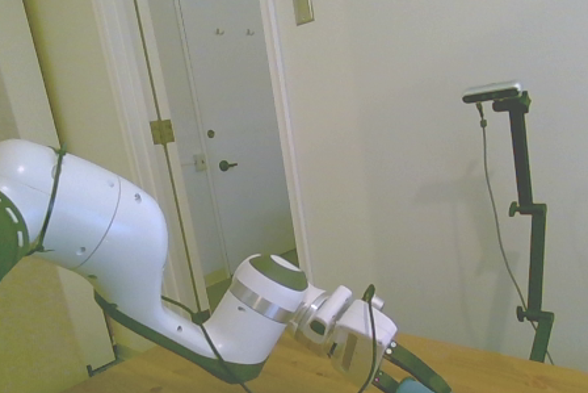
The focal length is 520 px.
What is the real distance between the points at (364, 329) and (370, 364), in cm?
8.9
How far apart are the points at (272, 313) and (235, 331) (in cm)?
5.3
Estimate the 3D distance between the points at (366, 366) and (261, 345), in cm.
16.3
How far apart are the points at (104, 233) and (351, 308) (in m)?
0.329
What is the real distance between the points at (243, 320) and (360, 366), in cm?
19.9
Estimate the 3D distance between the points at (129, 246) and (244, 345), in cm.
21.6
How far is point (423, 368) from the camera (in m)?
0.693
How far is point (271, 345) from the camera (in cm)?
69.2
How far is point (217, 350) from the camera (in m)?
0.661
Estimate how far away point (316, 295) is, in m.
0.759
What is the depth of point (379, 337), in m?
0.665
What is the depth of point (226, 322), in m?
0.674
